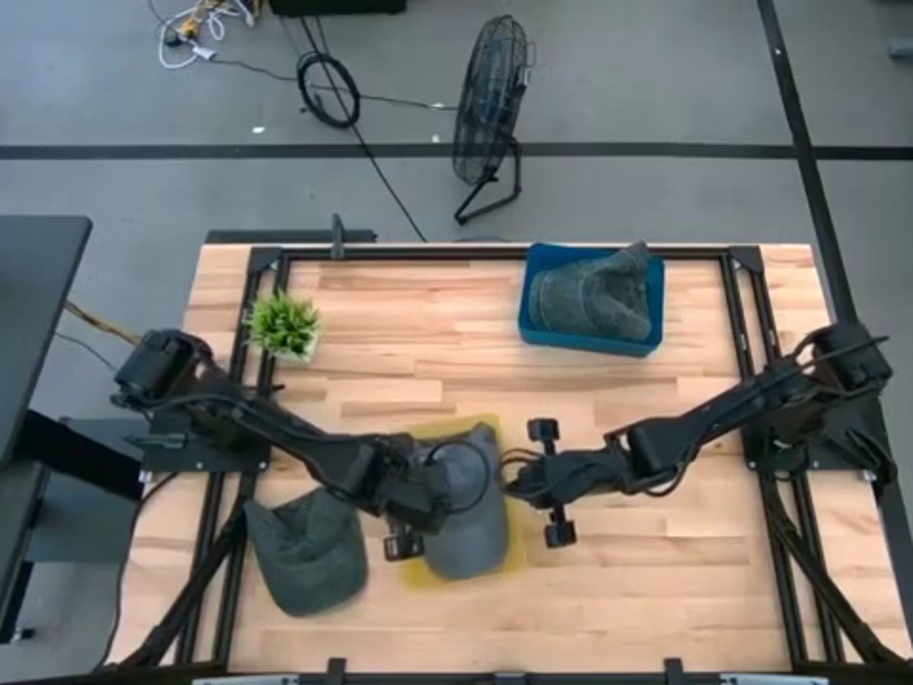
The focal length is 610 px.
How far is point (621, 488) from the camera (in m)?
0.789
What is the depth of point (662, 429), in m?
0.752
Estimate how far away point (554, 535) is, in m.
0.831
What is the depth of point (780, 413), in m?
0.898
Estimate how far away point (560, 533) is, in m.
0.832
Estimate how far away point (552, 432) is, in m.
0.881
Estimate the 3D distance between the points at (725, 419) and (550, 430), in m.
0.259
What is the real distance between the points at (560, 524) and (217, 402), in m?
0.467
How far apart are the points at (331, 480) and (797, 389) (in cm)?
53.1
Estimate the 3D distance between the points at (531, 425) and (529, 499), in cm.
11.2
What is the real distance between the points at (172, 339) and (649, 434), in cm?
57.7
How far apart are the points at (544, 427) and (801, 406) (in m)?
0.358
